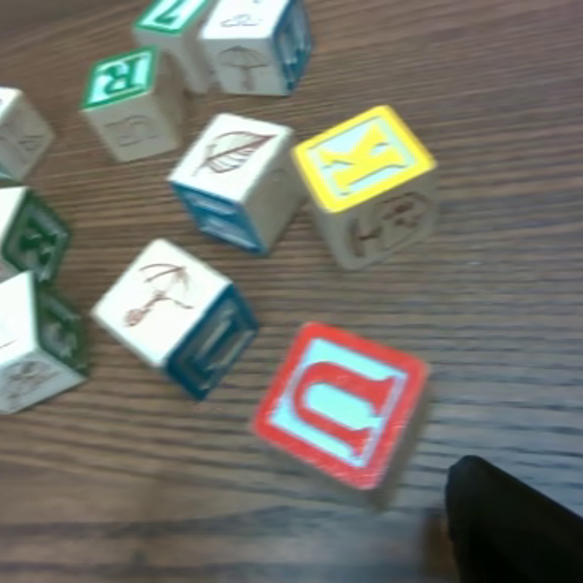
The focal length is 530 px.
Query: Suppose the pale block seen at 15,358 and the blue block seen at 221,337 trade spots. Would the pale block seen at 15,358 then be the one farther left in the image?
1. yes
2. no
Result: 2
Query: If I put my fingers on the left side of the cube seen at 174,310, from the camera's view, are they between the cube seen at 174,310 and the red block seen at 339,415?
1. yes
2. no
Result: 2
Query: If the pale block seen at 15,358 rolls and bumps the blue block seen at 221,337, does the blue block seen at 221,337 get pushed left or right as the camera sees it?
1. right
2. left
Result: 1
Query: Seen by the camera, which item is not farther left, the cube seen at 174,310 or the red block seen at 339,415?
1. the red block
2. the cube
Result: 1
